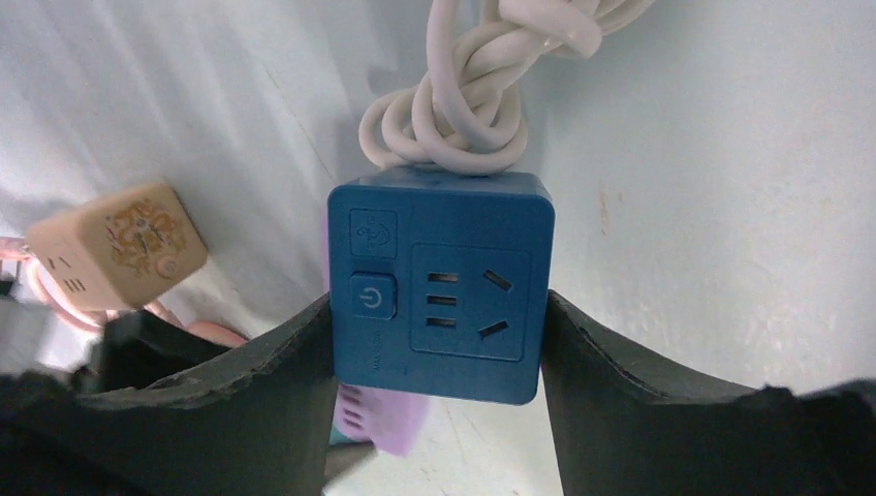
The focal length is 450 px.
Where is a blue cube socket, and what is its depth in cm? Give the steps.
Location: (442, 235)
Opposite edges: (331, 279), (547, 289)
Apparent span = √((547 − 331)² + (289 − 279)²) = 216 px
Real span ≈ 5.6 cm
Distance = focal length × real span / apparent span = 450 × 5.6 / 216 = 11.7 cm
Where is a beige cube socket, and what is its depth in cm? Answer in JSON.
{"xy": [120, 247], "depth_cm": 23.0}
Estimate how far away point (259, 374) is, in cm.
8.3
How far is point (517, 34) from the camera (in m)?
0.127
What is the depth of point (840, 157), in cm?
14.0
